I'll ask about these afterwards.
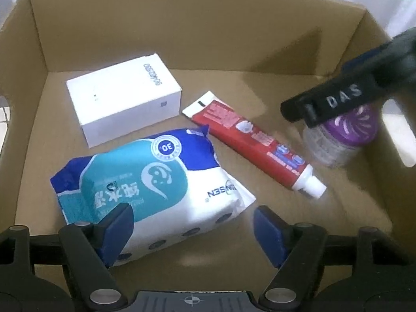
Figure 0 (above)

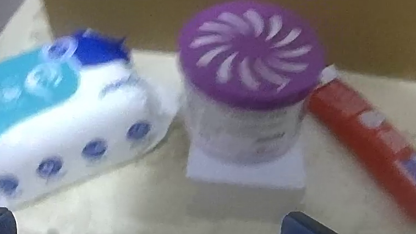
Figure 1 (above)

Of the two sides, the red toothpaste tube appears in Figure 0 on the right.
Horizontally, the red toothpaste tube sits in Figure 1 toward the right.
